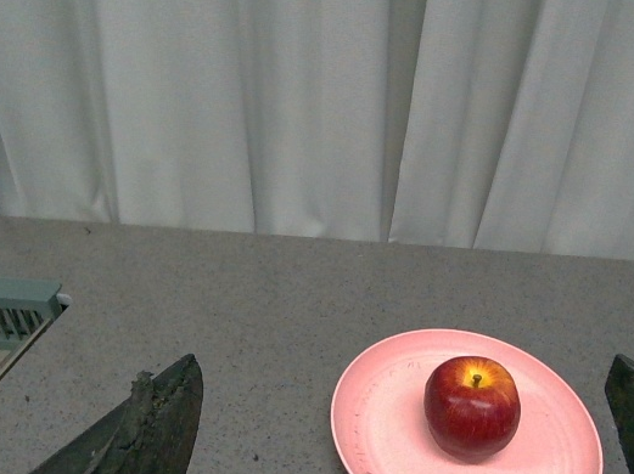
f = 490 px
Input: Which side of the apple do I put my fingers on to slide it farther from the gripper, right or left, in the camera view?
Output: left
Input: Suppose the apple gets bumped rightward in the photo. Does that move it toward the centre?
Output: no
